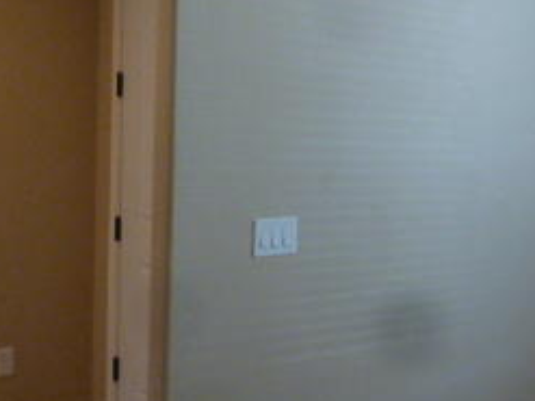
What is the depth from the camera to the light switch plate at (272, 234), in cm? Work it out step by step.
Opposite edges: (252, 236), (299, 237)
Real size across the line of sight ~ 15.6 cm
Size in pixels = sqrt((299 - 252)**2 + (237 - 236)**2) = 47 px
Focal length ~ 960 px
Distance = focal length * real size / size in pixels = 960 * 15.6 / 47 = 318.6 cm
